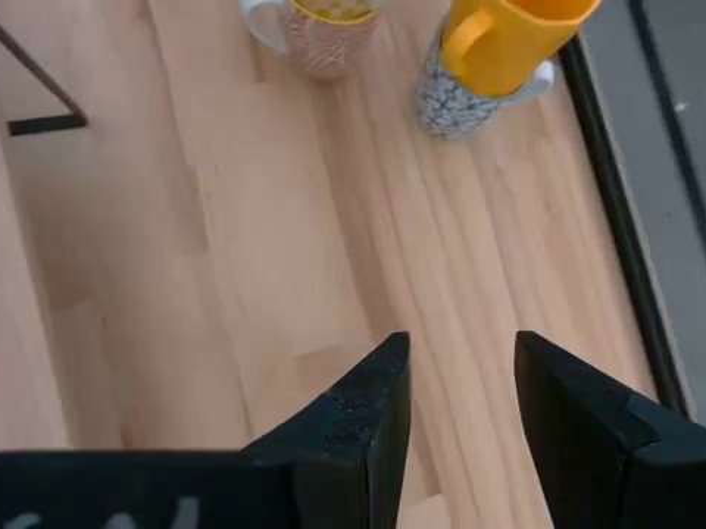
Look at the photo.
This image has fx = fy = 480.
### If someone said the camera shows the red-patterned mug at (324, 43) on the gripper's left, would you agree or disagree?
agree

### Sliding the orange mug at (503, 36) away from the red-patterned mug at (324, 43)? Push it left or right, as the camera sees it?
right

